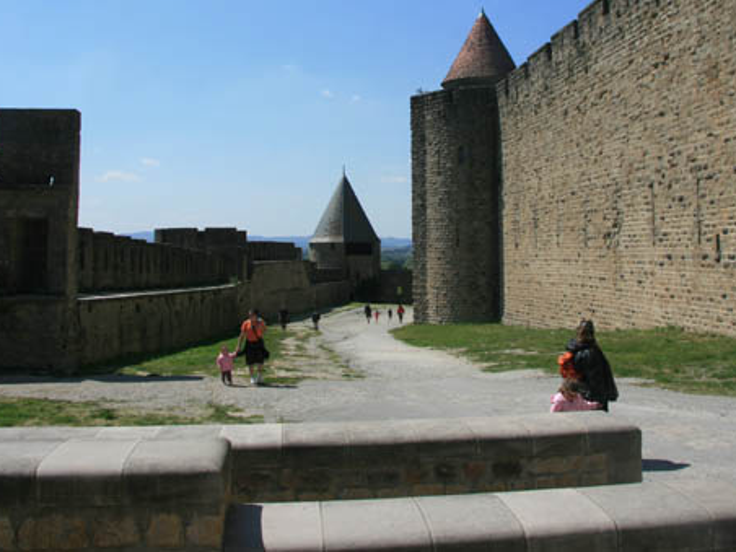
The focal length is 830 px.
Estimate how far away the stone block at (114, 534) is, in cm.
346.9
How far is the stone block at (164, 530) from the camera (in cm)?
347.3
